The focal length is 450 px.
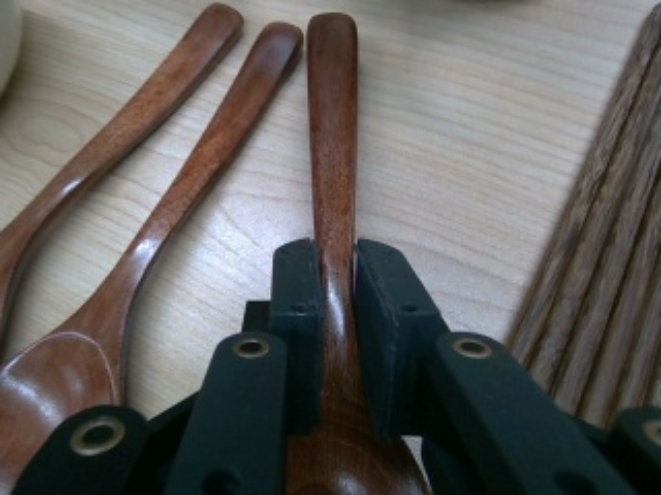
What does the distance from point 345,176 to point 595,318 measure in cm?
7.5

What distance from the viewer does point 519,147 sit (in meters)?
0.144

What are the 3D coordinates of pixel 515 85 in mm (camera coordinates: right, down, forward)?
(60, -53, 152)

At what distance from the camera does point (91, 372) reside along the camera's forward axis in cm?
10.8

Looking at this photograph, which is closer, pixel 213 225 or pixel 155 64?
pixel 213 225

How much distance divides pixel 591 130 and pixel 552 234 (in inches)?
1.55

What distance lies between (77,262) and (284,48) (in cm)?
9.6

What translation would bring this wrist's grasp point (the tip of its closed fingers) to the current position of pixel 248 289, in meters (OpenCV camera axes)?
(-0.023, 0.006, 0.014)

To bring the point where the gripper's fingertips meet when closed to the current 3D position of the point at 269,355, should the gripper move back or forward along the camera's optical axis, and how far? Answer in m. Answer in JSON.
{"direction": "back", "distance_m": 0.046}

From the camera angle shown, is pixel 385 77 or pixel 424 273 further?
pixel 385 77

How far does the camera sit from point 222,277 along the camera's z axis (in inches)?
5.05

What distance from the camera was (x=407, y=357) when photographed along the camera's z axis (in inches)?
2.96

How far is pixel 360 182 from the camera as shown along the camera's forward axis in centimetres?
14.0

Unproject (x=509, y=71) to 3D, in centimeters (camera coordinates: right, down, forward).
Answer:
(5.9, -5.9, 15.4)

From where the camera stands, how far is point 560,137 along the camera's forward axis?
146 mm

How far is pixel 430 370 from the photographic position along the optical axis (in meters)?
0.070

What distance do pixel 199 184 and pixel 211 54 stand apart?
0.052 meters

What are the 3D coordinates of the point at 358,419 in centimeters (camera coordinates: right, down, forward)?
(0.5, 3.2, 8.3)

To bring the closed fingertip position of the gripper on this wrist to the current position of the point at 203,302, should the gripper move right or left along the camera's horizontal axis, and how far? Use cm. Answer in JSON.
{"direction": "left", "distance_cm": 3.6}

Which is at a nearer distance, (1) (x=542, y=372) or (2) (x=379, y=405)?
(2) (x=379, y=405)

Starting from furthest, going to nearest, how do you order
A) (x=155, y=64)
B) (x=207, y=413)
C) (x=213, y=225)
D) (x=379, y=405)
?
(x=155, y=64)
(x=213, y=225)
(x=379, y=405)
(x=207, y=413)

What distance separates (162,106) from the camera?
14.4 cm

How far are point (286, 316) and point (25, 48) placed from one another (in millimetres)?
162

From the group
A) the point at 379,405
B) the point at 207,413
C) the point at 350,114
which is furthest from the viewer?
the point at 350,114

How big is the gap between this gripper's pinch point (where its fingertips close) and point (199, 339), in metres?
0.042

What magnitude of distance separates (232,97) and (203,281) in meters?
0.061

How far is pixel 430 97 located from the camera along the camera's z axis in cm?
15.1
